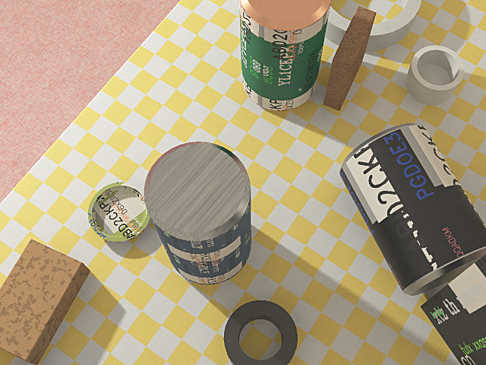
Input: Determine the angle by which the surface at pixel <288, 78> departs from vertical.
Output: Roughly 0 deg
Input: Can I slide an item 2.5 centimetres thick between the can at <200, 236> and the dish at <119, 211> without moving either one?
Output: No
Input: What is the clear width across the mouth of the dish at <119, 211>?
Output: Roughly 4.4 centimetres
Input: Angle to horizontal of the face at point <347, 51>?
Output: Roughly 0 deg
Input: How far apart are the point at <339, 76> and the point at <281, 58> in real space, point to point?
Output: Roughly 5.8 centimetres
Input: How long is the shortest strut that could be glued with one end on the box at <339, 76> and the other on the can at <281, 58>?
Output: Roughly 1.2 centimetres
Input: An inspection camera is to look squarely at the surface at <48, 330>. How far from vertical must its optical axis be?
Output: Roughly 89 deg
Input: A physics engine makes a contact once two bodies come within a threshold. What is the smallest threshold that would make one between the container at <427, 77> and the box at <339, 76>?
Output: Roughly 4.0 centimetres
